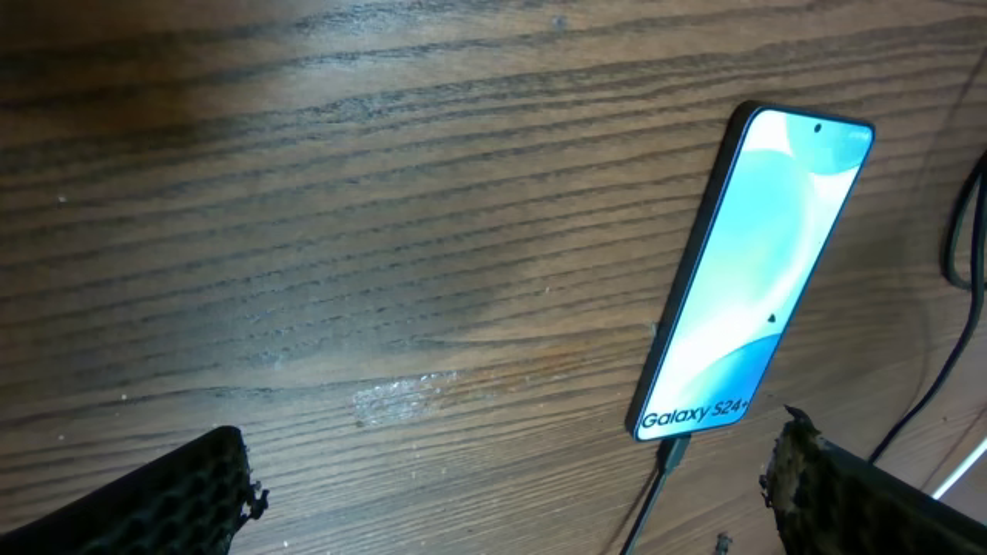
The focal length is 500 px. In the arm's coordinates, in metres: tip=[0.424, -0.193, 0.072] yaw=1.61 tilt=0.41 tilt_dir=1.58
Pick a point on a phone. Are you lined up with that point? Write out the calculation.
Phone: pixel (793, 151)
Spot straight below the gripper: (395, 283)
Offset right in the picture ≈ 0.153 m
Offset up in the picture ≈ 0.032 m
Picture right, in the arm's axes = (cos(yaw), sin(yaw)) = (cos(1.61), sin(1.61)) = (-0.039, 0.999)
Picture up, in the arm's axes = (-sin(yaw), cos(yaw)) = (-0.999, -0.039)
Move = offset right × picture right + offset up × picture up = 0.153 × (-0.039, 0.999) + 0.032 × (-0.999, -0.039) = (-0.038, 0.152) m
Target = tip + move = (0.424, -0.193) + (-0.038, 0.152) = (0.386, -0.041) m
Length of the move = √((-0.038)² + 0.152²) = 0.157 m
Lined up (within 0.02 m)? 0.157 ≥ 0.02, so no
